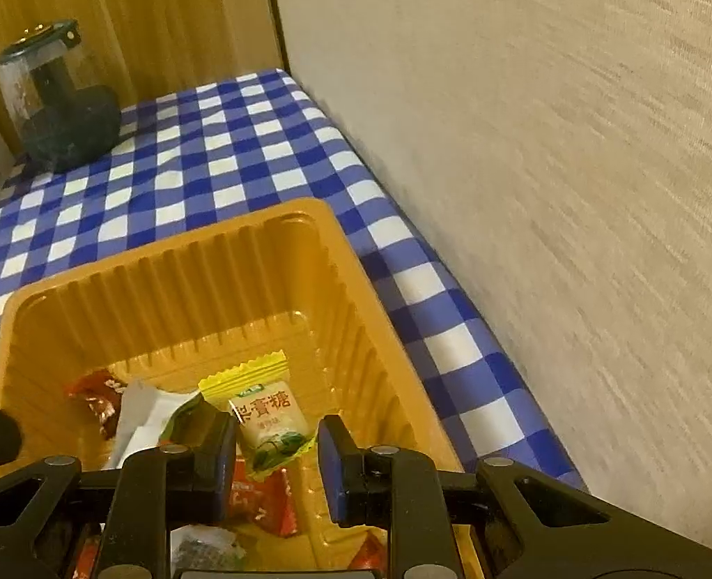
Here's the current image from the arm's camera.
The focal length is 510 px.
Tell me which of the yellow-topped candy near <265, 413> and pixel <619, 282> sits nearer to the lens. yellow-topped candy near <265, 413>
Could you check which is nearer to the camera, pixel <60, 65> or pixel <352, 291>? pixel <352, 291>
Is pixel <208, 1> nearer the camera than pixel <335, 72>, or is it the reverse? pixel <335, 72>
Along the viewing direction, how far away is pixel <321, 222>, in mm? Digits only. 300
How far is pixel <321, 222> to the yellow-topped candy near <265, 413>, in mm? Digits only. 184
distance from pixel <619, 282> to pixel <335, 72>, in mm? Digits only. 368
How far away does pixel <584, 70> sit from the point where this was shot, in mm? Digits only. 168
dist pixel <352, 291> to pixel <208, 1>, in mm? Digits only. 505
